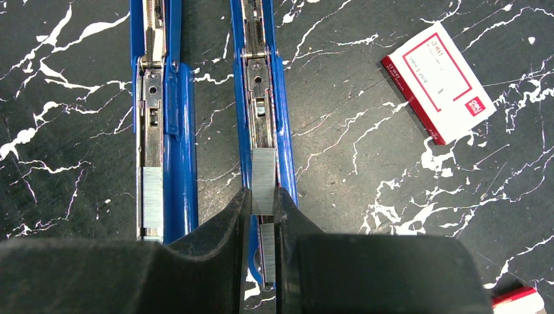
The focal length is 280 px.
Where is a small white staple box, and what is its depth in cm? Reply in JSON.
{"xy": [428, 68], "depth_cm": 17.6}
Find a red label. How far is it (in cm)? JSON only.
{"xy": [473, 106], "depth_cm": 17.7}
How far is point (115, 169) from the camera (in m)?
0.190
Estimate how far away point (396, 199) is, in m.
0.190
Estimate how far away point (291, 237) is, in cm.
8.1
